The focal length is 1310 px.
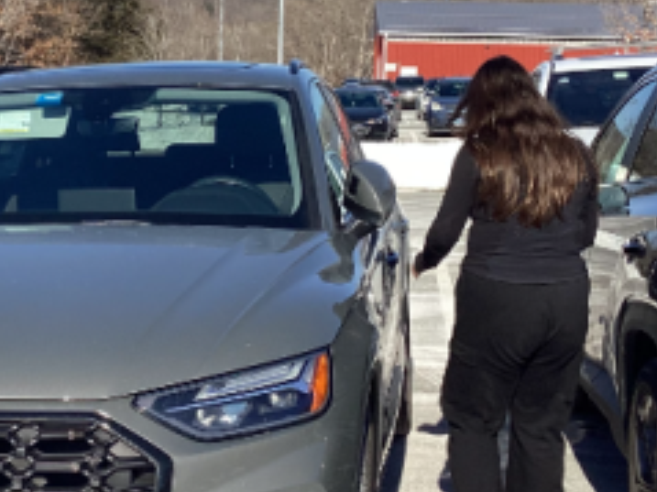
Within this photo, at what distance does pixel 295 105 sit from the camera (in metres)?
4.76

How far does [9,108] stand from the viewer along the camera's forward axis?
187 inches

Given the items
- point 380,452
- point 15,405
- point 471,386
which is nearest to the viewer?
point 15,405

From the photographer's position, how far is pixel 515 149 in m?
4.43

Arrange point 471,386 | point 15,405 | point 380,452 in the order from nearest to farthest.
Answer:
point 15,405
point 380,452
point 471,386

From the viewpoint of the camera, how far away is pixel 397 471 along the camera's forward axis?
229 inches

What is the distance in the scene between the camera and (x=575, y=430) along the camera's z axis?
6667 mm

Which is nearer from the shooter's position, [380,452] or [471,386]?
[380,452]

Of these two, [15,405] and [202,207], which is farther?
[202,207]

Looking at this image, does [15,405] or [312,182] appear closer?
[15,405]

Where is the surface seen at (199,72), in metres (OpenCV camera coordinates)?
(-0.49, -0.66, 4.97)

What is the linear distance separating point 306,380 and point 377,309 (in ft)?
3.32

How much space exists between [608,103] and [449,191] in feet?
30.4

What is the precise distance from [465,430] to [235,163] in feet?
3.97

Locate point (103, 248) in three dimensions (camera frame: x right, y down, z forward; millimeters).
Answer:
(-658, 9, 3795)

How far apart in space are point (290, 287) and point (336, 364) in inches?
12.8

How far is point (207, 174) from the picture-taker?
14.6ft

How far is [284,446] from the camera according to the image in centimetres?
302

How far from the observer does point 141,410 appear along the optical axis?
2.92 metres

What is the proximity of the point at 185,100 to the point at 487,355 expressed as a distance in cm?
139

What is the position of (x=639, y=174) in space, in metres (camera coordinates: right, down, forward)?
(1.26, -0.30, 5.55)

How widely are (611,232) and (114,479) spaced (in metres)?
2.90

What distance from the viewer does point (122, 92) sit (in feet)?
15.5
